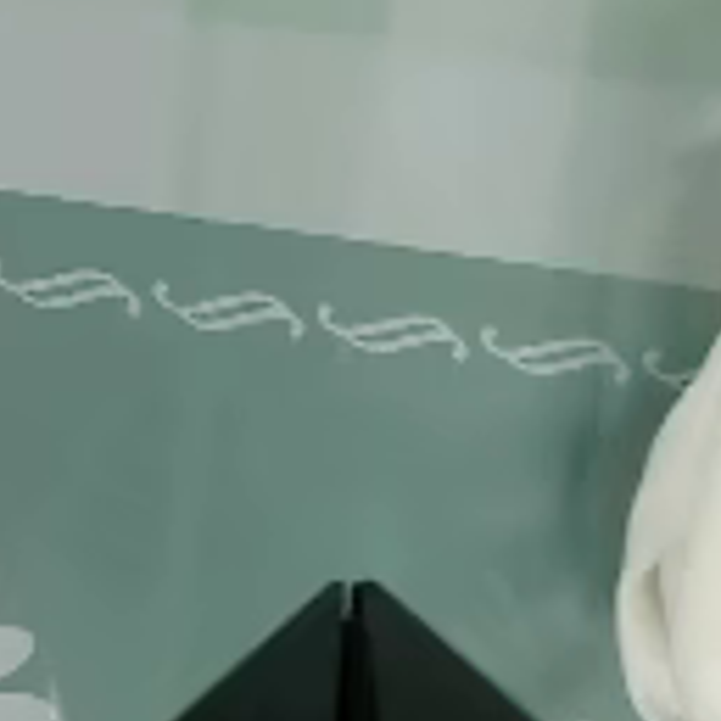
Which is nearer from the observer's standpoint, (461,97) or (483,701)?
(483,701)

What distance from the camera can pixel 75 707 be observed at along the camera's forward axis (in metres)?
0.313

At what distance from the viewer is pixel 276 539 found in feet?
0.987

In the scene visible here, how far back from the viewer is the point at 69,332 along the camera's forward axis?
0.932ft

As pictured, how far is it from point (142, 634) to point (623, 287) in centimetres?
14.0

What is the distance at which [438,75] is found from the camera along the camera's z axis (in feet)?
0.881

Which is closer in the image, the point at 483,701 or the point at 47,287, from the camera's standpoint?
the point at 483,701

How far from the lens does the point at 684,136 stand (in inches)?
10.80

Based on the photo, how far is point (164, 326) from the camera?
284 millimetres

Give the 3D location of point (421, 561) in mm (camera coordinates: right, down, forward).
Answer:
(15, 48, 303)

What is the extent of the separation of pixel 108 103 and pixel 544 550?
0.142m

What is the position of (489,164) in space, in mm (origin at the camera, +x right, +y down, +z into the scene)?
(28, -42, 275)

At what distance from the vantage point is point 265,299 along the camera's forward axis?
0.931 feet

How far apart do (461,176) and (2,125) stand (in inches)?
3.86

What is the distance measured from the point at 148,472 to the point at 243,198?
0.224 ft

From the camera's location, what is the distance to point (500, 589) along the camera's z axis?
1.004ft

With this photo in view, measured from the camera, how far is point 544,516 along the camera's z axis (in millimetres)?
301

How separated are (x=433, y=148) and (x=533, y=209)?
2.6 cm

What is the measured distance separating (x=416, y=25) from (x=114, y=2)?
2.44 inches

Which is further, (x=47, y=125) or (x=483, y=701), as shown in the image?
(x=47, y=125)

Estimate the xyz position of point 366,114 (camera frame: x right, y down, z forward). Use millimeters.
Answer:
(1, -52, 271)
